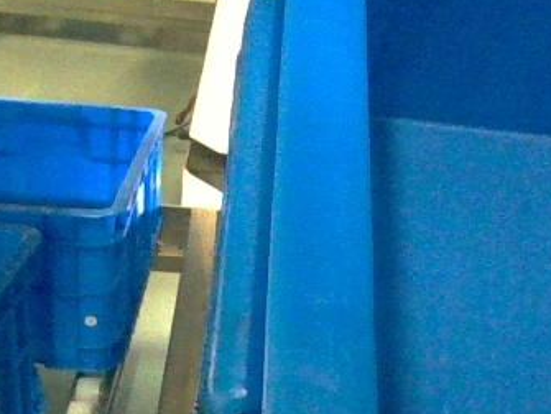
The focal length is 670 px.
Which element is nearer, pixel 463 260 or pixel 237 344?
pixel 237 344

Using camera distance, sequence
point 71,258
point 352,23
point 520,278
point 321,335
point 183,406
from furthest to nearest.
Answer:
point 71,258, point 183,406, point 520,278, point 352,23, point 321,335

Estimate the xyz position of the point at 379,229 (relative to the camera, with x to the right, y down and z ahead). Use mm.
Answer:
(49, 11, 319)

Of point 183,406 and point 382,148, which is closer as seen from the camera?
point 382,148

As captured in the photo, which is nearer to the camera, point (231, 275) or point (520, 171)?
point (231, 275)

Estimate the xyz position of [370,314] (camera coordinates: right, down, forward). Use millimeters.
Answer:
(13, 14, 89)

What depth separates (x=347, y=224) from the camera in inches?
3.80

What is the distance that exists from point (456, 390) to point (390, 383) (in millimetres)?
26

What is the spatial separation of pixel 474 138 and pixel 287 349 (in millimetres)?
266

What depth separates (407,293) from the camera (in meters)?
0.296

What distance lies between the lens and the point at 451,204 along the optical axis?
31.3 cm

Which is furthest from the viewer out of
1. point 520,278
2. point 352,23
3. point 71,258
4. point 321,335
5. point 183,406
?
point 71,258

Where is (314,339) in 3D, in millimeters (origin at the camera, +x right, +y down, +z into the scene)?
(5, 17, 85)

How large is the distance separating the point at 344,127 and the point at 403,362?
0.621ft

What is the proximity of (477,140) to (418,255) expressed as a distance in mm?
66

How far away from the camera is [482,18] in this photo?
0.293 m

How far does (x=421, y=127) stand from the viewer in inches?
13.54

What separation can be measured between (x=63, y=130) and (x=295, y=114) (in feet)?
2.804

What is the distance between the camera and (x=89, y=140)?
2.996ft

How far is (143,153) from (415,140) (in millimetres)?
450

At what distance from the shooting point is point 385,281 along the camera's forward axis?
303mm

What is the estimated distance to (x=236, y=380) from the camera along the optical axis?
0.089m

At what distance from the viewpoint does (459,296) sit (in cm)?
28.9
